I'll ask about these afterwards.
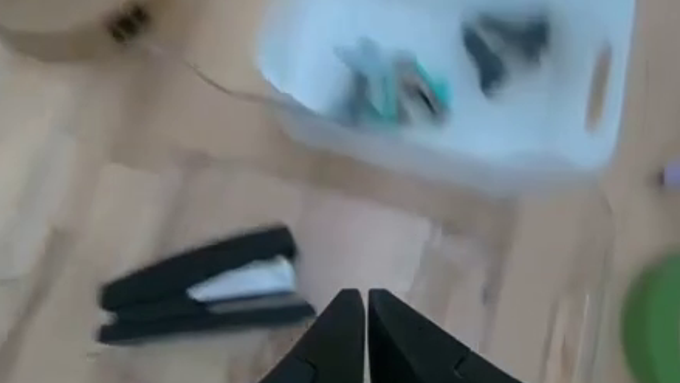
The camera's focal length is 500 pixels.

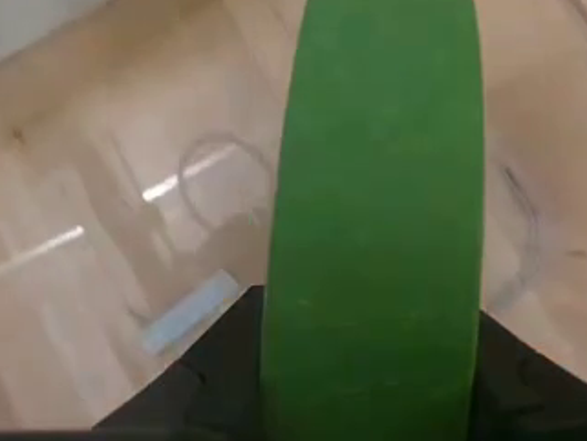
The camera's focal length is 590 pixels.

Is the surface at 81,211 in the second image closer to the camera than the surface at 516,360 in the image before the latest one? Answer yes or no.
yes

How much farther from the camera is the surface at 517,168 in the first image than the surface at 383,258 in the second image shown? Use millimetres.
239 mm

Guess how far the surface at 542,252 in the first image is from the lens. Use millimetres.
approximately 352 mm

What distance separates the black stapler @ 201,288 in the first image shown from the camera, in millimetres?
approximately 290 mm

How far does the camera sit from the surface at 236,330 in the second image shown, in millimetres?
approximately 83 mm

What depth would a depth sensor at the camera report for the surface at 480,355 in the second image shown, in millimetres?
approximately 76 mm

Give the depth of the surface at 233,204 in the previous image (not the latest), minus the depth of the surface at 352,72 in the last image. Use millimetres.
264 mm

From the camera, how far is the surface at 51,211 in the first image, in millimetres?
approximately 325 mm

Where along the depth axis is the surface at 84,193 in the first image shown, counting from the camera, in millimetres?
approximately 331 mm

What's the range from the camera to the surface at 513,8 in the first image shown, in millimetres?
approximately 364 mm

